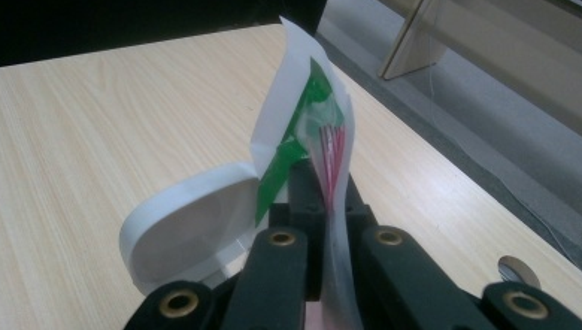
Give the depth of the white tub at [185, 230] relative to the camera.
~14.2 centimeters
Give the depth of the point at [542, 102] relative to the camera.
~122.9 centimeters
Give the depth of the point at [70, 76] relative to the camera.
~40.2 centimeters
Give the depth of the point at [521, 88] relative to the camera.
~126.7 centimeters
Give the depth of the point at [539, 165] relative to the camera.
~156.9 centimeters
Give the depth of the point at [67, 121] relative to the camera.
~35.7 centimeters
